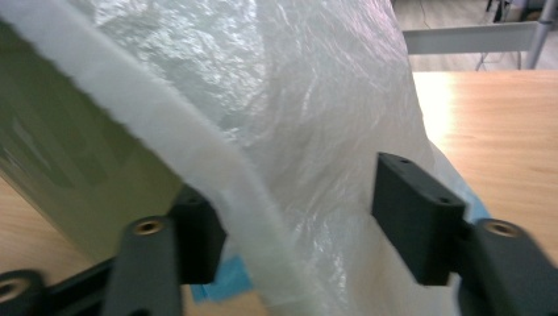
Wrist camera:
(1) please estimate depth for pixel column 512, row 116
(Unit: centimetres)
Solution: 33.3 centimetres.
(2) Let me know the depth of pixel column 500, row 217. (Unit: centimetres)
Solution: 21.6 centimetres.
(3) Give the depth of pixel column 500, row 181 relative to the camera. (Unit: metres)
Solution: 0.248 metres.
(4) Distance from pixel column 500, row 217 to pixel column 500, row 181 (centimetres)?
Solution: 4.8 centimetres.
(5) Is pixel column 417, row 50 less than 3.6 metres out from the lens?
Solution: Yep.
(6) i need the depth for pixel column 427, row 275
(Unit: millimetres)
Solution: 80 millimetres.
